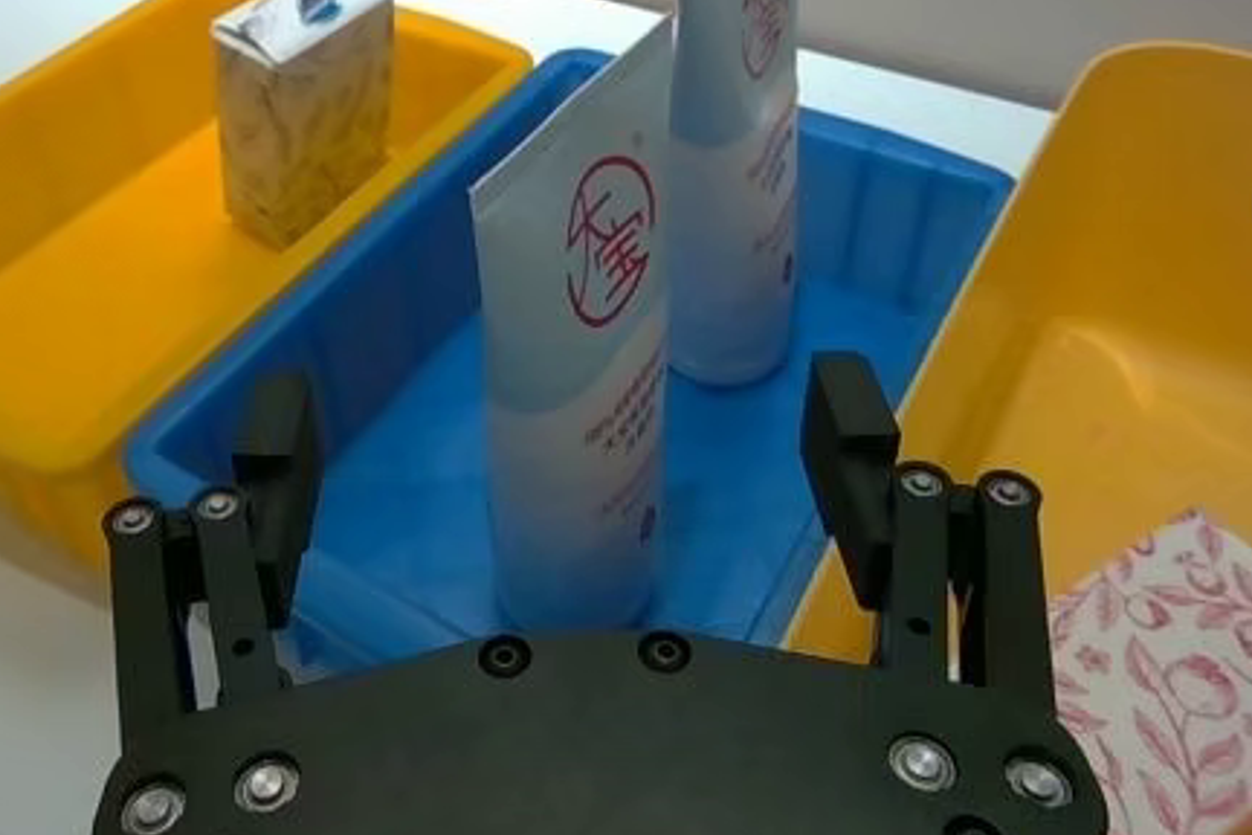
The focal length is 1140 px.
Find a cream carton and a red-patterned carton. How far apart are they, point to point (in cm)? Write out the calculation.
Cream carton: pixel (299, 97), depth ≈ 40.2 cm
Red-patterned carton: pixel (1207, 688), depth ≈ 27.6 cm
Offset across the image ≈ 29.4 cm
Depth offset = 40.2 − 27.6 = 12.6 cm
Distance = √(offset across the image² + depth offset²) = √(29.4² + 12.6²) = 32.0 cm
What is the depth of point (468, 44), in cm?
44.5
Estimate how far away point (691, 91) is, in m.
0.299
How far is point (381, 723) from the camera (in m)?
0.110
